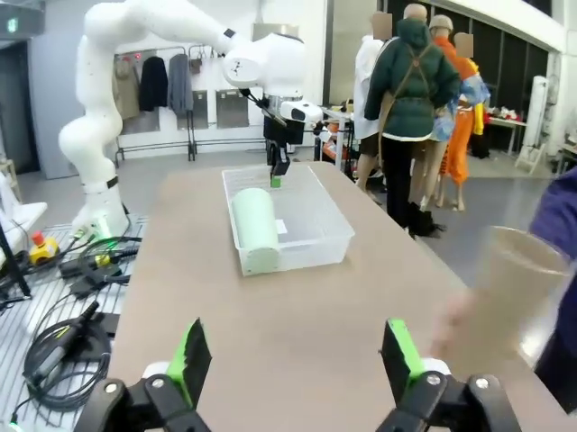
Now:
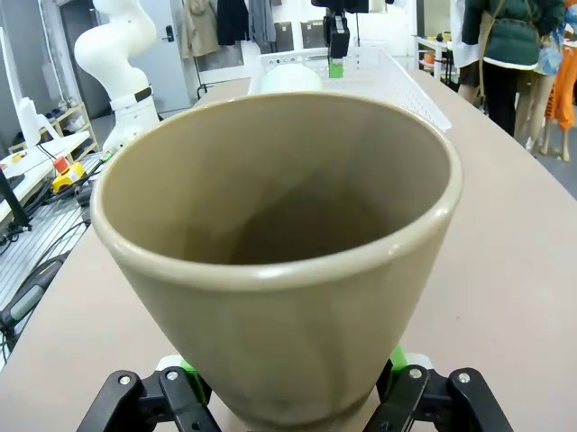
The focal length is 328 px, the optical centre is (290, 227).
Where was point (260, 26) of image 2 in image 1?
[178, 93]
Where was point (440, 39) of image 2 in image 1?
[344, 109]
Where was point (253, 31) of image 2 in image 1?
[171, 98]
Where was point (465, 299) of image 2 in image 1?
[369, 325]
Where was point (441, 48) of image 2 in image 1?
[344, 119]
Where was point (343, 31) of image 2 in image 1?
[285, 160]
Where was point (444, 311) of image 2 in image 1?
[359, 332]
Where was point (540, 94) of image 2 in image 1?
[434, 158]
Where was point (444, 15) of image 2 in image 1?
[349, 83]
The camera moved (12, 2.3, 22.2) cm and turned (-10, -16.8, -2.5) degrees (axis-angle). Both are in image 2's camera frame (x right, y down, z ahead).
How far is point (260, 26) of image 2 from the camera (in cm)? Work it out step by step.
Same point in image 1: (178, 93)
Lens distortion: too large to triangulate
Estimated depth ≈ 309.0 cm
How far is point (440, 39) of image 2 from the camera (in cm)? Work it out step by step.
Same point in image 1: (344, 109)
Lens distortion: too large to triangulate
Estimated depth ≈ 235.9 cm
